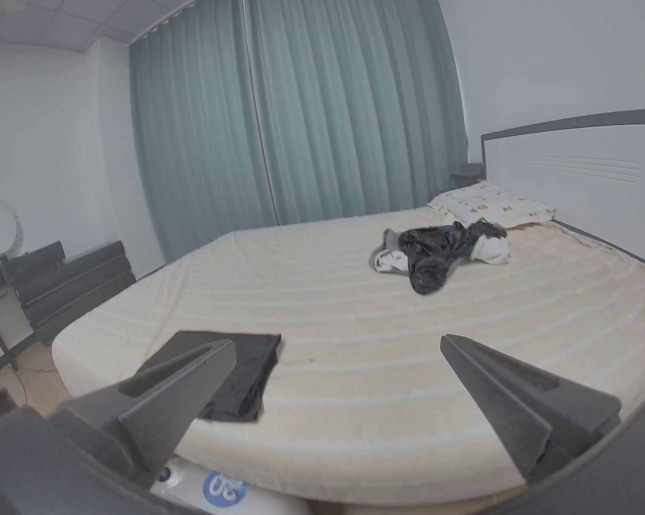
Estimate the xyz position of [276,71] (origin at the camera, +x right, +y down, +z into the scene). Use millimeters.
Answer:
(-406, -1534, 1488)

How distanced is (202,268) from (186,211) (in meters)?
1.471

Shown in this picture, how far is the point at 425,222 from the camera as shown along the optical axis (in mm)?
1134

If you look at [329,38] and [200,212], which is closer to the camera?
[329,38]

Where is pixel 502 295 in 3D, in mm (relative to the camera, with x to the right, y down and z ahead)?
(441, 106, 463)

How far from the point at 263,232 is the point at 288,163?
66.4 centimetres

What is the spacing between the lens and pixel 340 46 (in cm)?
132.8

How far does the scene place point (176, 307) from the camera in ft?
2.330

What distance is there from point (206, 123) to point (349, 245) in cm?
184.9

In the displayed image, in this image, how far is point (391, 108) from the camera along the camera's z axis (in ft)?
4.832

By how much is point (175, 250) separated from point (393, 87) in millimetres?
2770

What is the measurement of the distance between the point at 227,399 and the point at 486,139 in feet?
5.918

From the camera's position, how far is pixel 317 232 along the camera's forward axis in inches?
53.13

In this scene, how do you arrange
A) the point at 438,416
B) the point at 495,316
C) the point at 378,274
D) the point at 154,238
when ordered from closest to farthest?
1. the point at 438,416
2. the point at 495,316
3. the point at 378,274
4. the point at 154,238

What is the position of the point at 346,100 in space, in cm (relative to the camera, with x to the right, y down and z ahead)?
(17.9, -122.4, 150.9)

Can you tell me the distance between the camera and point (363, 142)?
1.626 meters

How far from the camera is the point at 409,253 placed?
63.1cm

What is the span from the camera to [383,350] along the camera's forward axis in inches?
16.73

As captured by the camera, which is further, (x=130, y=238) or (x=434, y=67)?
(x=130, y=238)

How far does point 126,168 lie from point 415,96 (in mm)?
2945

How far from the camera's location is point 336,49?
1.345m

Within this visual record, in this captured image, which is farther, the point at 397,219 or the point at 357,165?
the point at 357,165

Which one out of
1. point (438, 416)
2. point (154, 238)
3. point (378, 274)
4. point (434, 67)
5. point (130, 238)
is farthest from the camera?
point (154, 238)
